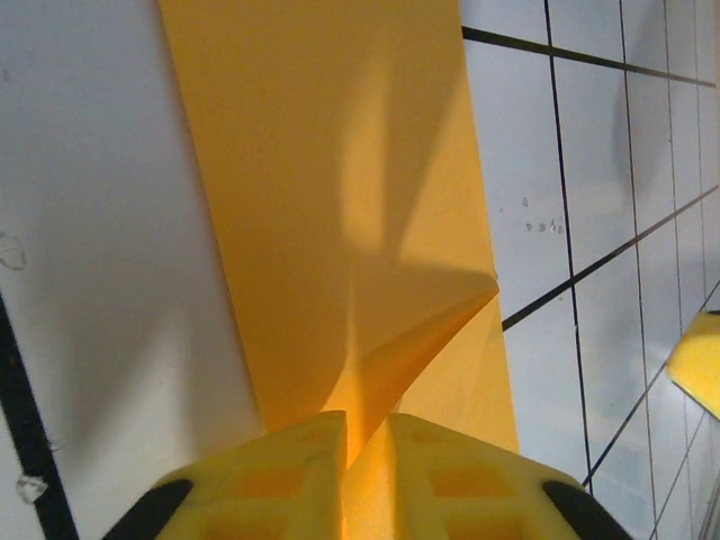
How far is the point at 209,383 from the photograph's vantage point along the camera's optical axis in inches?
3.35

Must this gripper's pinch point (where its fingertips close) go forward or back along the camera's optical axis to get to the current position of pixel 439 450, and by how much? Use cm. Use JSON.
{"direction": "back", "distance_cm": 2.0}

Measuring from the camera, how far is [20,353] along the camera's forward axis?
6.5 cm

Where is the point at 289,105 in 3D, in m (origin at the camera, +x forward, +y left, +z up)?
(0.096, 0.015, 0.036)

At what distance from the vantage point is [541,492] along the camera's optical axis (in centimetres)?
6.2

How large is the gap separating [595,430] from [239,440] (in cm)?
20.3

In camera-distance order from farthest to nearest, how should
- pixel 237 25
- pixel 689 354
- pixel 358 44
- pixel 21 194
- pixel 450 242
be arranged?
pixel 689 354, pixel 450 242, pixel 358 44, pixel 237 25, pixel 21 194

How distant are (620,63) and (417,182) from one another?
199 mm

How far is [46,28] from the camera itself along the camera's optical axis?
6.7 cm

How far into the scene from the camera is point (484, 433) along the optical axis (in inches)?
5.91

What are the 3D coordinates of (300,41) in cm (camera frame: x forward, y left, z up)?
(9.8, 1.3, 5.1)

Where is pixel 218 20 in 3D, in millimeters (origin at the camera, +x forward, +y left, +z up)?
(85, 27, 49)

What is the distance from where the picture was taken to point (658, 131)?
0.300m

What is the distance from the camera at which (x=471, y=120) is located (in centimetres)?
14.4

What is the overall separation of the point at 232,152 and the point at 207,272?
2.4cm

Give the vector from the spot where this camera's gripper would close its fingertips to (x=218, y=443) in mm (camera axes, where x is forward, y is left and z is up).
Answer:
(-7, 29, 1)

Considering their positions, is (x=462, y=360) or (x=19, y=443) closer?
(x=19, y=443)

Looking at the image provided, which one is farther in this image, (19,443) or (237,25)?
(237,25)

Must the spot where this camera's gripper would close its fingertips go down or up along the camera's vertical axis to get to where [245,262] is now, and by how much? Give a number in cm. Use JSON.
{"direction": "up", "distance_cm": 3.6}

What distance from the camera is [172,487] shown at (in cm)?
6.3

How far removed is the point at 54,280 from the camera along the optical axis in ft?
0.223

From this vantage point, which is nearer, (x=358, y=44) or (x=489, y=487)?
(x=489, y=487)

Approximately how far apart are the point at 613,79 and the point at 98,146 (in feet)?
0.850

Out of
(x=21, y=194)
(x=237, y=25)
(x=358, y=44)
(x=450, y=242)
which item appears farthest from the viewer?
(x=450, y=242)

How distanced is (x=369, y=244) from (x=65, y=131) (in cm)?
6.8

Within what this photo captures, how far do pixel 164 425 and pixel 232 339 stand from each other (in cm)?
1.9

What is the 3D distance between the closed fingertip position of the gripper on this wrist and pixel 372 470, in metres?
0.024
